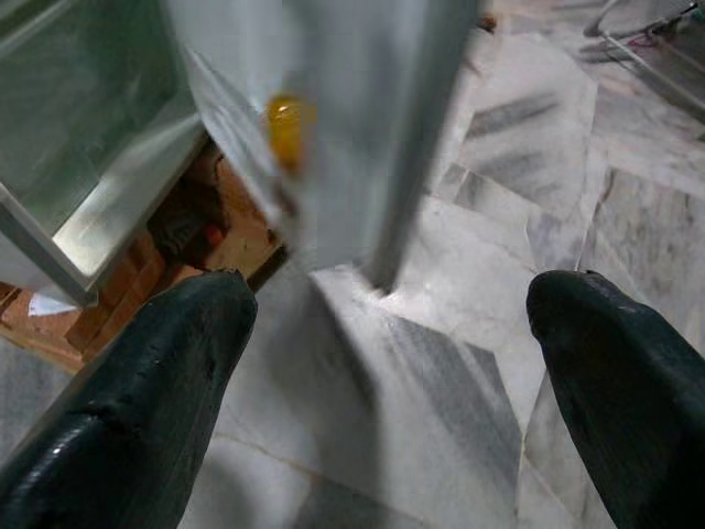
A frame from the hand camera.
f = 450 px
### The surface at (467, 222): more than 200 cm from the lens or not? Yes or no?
No

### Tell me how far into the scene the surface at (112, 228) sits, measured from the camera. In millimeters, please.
Around 563 mm

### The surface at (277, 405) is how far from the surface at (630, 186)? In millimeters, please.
Around 1015 mm

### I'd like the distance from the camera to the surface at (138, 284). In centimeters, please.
Around 70.4 cm

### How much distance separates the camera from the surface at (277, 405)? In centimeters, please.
Around 78.2 cm

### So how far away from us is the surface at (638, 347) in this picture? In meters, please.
Around 0.067 m

